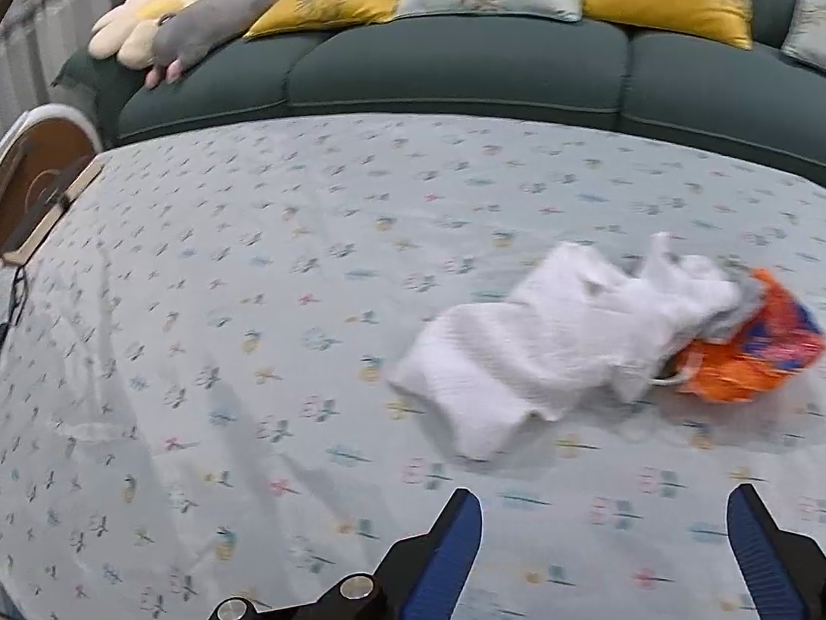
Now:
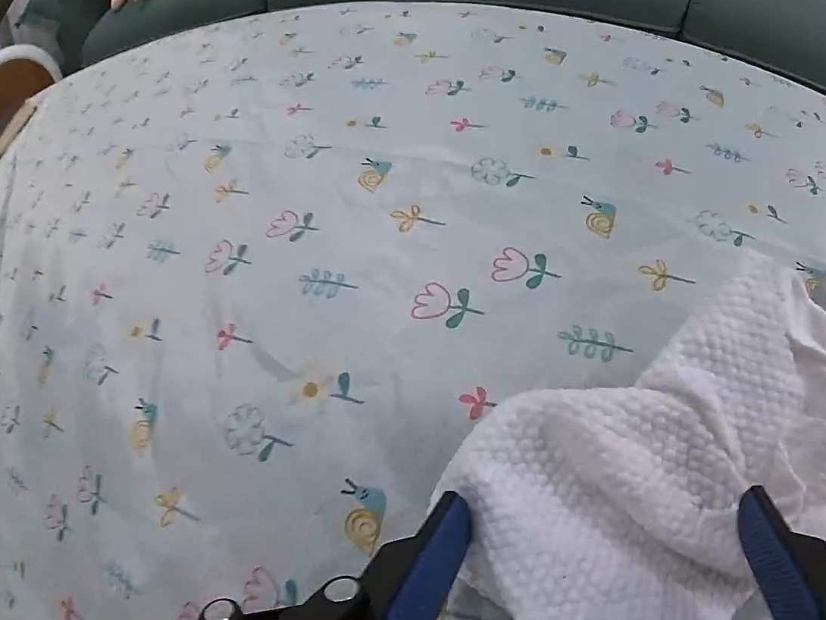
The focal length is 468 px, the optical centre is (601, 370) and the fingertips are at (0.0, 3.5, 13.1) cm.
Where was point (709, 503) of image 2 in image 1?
[532, 350]
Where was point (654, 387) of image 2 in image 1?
[508, 302]
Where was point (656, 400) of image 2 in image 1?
[508, 306]
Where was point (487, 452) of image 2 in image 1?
[430, 333]
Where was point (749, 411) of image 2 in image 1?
[557, 311]
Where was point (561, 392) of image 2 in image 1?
[463, 305]
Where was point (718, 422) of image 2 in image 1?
[540, 315]
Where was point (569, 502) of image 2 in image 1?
[468, 357]
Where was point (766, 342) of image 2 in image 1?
[567, 279]
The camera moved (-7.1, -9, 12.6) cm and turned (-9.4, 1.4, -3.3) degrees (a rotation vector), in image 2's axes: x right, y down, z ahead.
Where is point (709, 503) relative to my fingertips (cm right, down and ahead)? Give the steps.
Same point in image 1: (532, 350)
Lens distortion: small
With the camera's turn undone = (532, 350) rotated by (9.4, -1.4, 3.3) degrees = (522, 267)
Parallax in y = 267 - 503 = -236 px
Pixels from centre = 267 - 370 = -103 px
Depth = (focal length * move down - pixels from centre * move ahead) / parallax = (468 * (-9) - (-103) * 12.6) / (-236) = (-4212 - (-1297.8)) / (-236) = -2914.2 / (-236) = 12.3 cm
Right of the camera: about 3.0 cm
Down from the camera: about 3.7 cm
Offset = (right, down, depth) - fingertips = (3.0, 3.7, 12.3) - (0.0, 3.5, 13.1) = (3.0, 0.2, -0.8) cm
Would closing now pinch that exact spot? maybe
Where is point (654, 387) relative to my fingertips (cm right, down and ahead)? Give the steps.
Same point in image 1: (508, 302)
Lens distortion: small
With the camera's turn undone = (508, 302) rotated by (9.4, -1.4, 3.3) degrees = (499, 214)
Parallax in y = 214 - 387 = -173 px
Pixels from centre = 214 - 370 = -156 px
Depth = (focal length * move down - pixels from centre * move ahead) / parallax = (468 * (-9) - (-156) * 12.6) / (-173) = (-4212 - (-1965.6)) / (-173) = -2246.4 / (-173) = 13.0 cm
Right of the camera = (x - centre x) * depth / focal length = (654 - 601) * 13.0 / 468 = 1.5 cm
Down from the camera = (y - centre y) * depth / focal length = (387 - 370) * 13.0 / 468 = 0.5 cm
Offset = (right, down, depth) - fingertips = (1.5, 0.5, 13.0) - (0.0, 3.5, 13.1) = (1.5, -3.0, -0.1) cm
Would closing now pinch that exact spot? no
